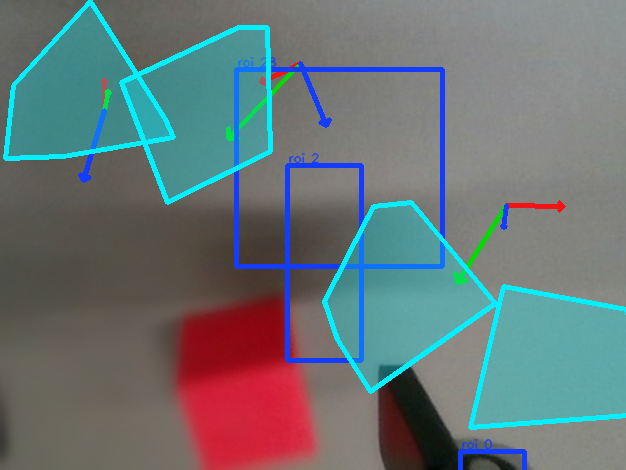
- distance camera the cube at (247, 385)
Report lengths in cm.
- 18.4 centimetres
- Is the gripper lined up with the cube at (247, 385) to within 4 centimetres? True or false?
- true
